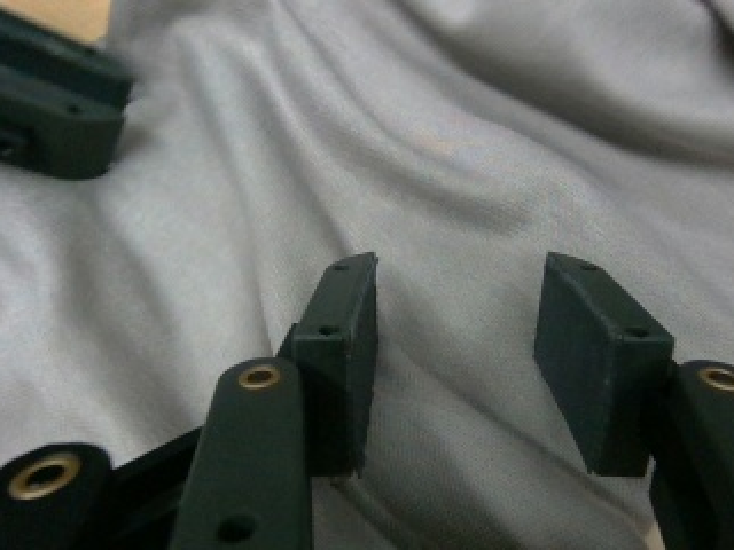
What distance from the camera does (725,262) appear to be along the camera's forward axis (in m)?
0.10

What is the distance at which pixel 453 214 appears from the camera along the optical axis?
0.12 metres

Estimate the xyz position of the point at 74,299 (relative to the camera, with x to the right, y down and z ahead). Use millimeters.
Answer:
(-66, 5, 118)

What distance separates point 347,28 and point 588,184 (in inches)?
3.63

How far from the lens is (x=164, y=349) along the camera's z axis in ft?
0.37

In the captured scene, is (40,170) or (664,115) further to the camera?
(40,170)

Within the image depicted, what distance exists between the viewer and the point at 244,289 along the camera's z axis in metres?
0.12

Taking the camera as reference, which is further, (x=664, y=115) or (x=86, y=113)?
(x=86, y=113)

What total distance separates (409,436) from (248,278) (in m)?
0.05

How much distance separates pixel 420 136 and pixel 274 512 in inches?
3.96

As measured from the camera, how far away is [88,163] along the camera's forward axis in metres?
0.14

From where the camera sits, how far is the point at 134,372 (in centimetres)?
10.9

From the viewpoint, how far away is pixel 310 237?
0.12 metres

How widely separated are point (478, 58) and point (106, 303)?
115mm

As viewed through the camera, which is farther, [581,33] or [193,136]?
[193,136]

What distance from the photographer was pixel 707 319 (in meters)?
0.09

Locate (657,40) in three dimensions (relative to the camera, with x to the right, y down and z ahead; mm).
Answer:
(73, -60, 119)

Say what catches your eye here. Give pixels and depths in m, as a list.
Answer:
- wrinkled cloth (498,150): 0.119 m
